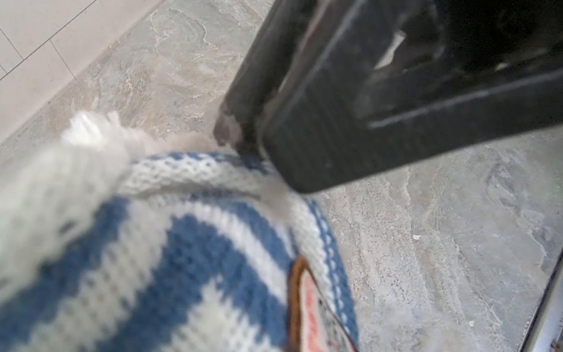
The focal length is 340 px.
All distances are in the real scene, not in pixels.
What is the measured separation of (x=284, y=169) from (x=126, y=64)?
0.63 meters

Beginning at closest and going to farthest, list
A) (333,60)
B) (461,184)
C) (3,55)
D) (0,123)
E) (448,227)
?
(333,60) < (448,227) < (461,184) < (3,55) < (0,123)

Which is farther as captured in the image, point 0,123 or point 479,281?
point 0,123

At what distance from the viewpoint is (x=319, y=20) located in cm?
6.4

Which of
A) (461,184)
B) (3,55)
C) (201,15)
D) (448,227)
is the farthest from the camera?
(201,15)

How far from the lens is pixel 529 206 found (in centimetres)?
41.4

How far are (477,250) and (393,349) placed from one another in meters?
0.13

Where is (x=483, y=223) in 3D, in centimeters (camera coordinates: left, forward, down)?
(-19.5, 40.5, 4.6)

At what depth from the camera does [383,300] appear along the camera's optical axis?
0.36m

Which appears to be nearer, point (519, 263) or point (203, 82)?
point (519, 263)

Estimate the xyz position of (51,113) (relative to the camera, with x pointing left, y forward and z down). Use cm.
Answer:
(42.3, 53.5, -10.8)

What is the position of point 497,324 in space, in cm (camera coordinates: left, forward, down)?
(-18.2, 35.4, 12.3)

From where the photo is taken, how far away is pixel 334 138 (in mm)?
67

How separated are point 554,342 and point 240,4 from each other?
0.62 metres

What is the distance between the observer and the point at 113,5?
62.5 centimetres

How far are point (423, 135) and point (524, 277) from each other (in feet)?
1.21

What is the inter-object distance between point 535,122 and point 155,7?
2.610 ft

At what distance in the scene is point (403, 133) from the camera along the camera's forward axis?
2.79 inches

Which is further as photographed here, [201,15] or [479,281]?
[201,15]

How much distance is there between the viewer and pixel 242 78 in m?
0.08

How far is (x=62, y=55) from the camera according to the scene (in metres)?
0.57

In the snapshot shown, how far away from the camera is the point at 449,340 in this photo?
1.134 ft

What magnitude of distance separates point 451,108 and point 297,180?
29 mm
